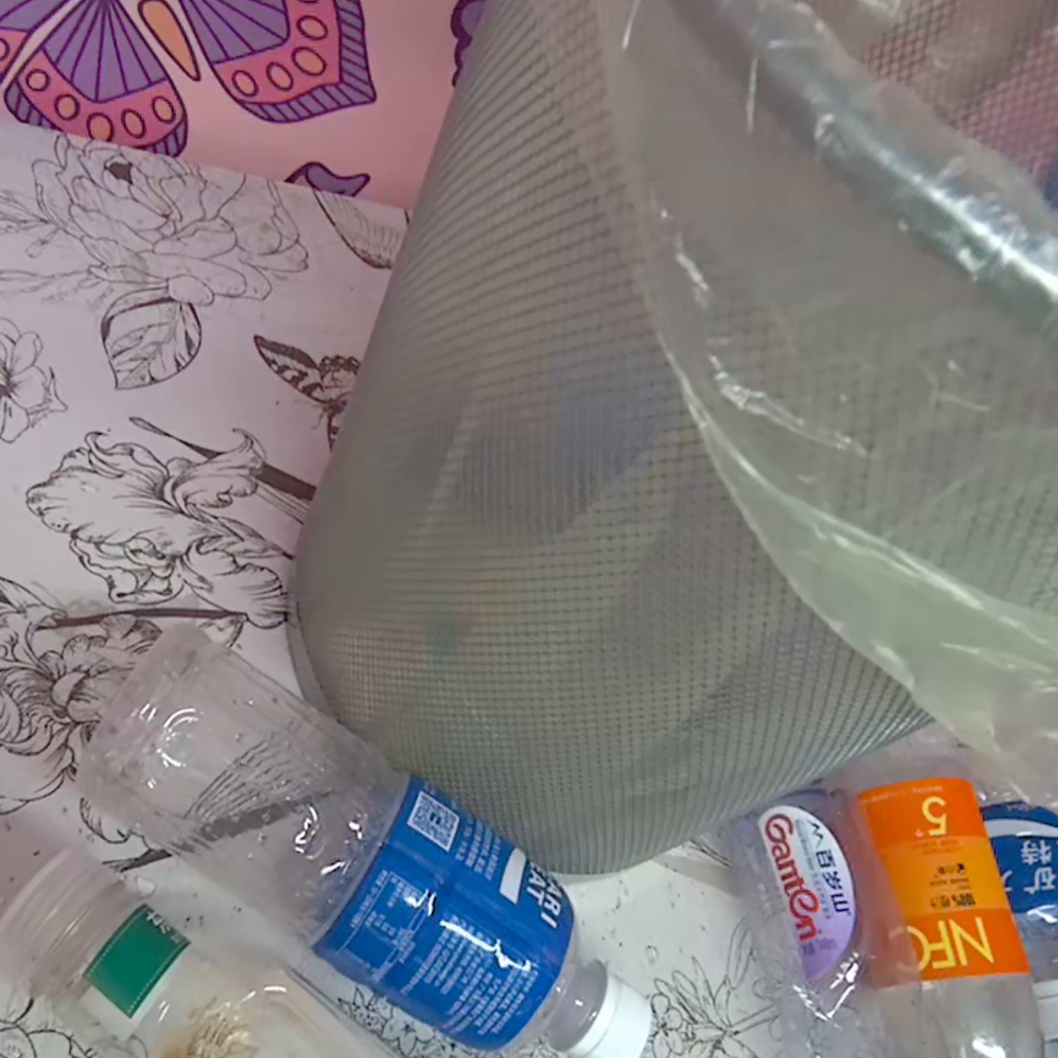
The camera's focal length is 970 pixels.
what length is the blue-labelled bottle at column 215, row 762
approximately 228 mm

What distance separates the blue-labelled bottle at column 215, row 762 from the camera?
approximately 349 mm

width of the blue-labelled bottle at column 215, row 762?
approximately 63 mm

